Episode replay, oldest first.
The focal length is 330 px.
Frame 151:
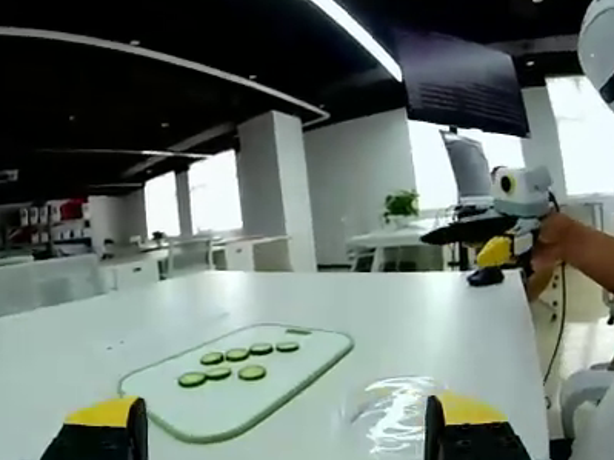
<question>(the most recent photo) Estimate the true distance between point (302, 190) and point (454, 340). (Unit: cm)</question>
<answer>475.8 centimeters</answer>
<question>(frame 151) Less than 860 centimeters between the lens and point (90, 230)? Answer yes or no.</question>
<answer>yes</answer>
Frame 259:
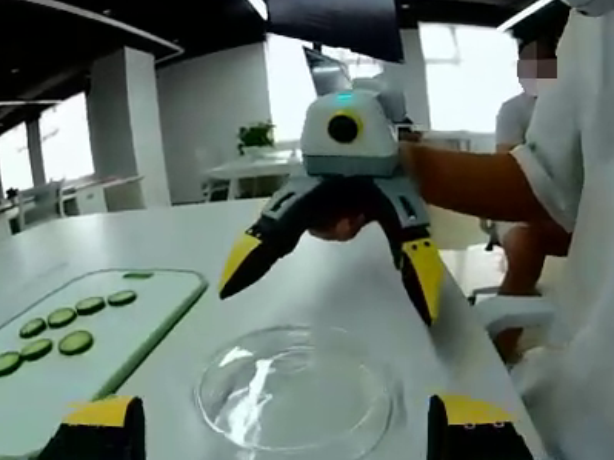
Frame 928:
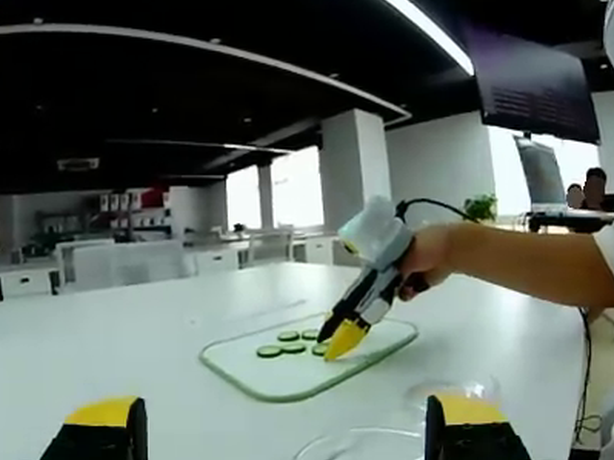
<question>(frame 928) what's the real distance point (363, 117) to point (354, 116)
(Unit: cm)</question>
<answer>19.8 centimeters</answer>
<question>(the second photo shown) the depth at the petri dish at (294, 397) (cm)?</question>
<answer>16.7 centimeters</answer>
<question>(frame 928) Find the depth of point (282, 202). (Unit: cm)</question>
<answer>595.8 centimeters</answer>
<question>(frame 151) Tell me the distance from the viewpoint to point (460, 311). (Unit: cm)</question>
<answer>49.9 centimeters</answer>
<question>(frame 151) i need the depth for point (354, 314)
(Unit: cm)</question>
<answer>57.0 centimeters</answer>
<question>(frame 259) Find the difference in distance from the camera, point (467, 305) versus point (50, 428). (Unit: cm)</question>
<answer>12.6 centimeters</answer>
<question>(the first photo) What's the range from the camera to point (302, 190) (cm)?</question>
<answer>507.5 centimeters</answer>
